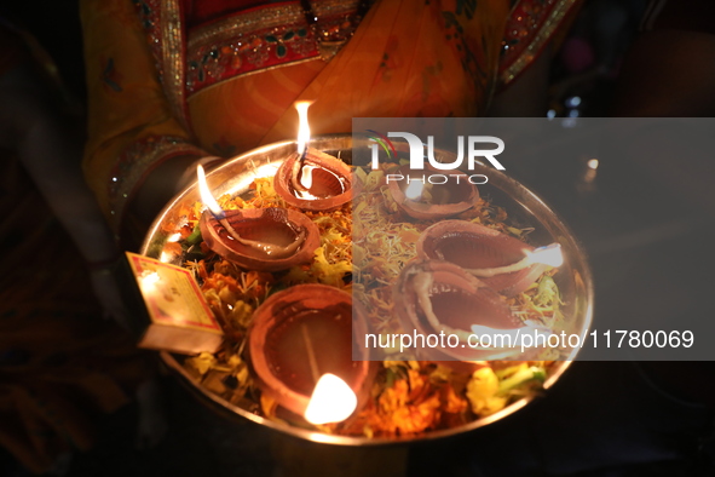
Q: Roughly how far is the clay oil lamp at (488, 254) from pixel (622, 325) in the actual scene, in inches? Round it.
A: It's about 8in.
Q: Roughly how far is pixel (691, 92) from the lamp flame at (303, 126) in the actual scene, in inches? Round it.
A: It's about 13in.
Q: Roughly how far is pixel (22, 233) from pixel (538, 339) in the actual scene, in inches? Round it.
A: It's about 17in.
Q: Less than 5.5in between the lens and the lamp flame at (303, 126)? True or false?
A: False.
Q: Estimate depth: the clay oil lamp at (488, 254). Use inches. Round it.
A: Its depth is about 11in.
Q: I want to know how far pixel (22, 233) is from the camera. Use inches. Round it.
A: 17in, roughly.
